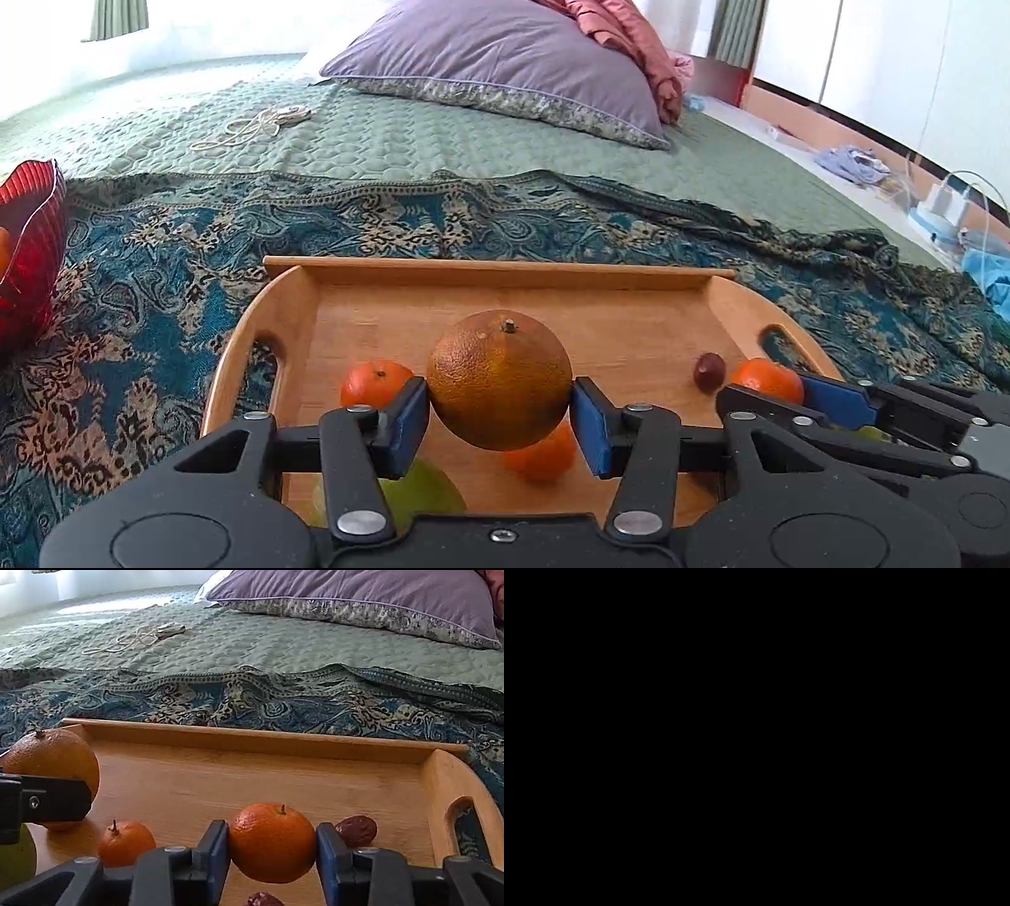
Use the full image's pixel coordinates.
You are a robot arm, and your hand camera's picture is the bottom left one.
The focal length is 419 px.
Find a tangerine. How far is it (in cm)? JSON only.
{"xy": [271, 842], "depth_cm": 12.6}
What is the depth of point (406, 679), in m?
0.461
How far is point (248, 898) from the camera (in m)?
0.194
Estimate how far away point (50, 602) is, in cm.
166.5
